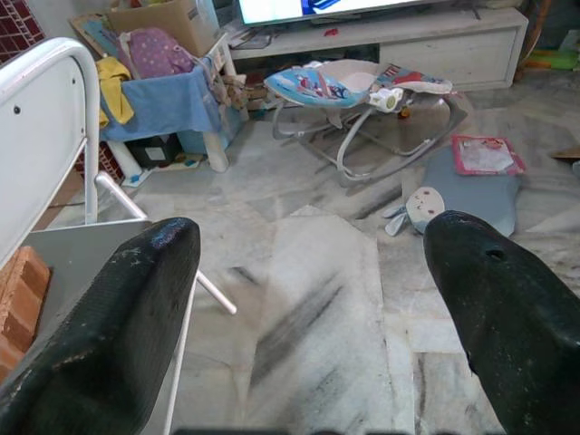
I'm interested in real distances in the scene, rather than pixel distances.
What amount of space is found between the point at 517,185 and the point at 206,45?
3.810ft

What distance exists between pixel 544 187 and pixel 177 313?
133.5 cm

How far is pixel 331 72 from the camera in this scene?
1.385m

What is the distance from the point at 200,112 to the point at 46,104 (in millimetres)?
868

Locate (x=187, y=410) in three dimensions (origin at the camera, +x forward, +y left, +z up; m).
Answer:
(0.826, 0.235, -0.434)

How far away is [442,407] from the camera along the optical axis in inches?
29.31

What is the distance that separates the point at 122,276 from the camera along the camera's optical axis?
0.066m

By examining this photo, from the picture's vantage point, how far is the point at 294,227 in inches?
46.69

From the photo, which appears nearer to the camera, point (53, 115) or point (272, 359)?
point (53, 115)

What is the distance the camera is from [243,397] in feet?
2.712

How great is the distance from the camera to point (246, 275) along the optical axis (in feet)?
3.523

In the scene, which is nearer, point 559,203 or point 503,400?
point 503,400

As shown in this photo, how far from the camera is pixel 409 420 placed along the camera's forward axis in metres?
0.737

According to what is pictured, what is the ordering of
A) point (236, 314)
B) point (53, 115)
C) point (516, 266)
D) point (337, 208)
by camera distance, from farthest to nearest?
point (337, 208) → point (236, 314) → point (53, 115) → point (516, 266)

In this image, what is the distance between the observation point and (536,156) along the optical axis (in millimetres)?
1252

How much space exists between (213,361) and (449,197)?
0.785m

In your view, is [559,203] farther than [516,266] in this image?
Yes

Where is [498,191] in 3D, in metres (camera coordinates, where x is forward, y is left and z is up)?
(1.055, -0.592, 0.073)

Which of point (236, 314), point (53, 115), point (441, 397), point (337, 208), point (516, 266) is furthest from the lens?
point (337, 208)

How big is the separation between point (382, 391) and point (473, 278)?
2.660 feet

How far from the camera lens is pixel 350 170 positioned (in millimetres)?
1303

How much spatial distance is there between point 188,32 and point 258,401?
1.167 metres

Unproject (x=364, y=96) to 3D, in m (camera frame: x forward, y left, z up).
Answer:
(1.103, -0.217, 0.360)
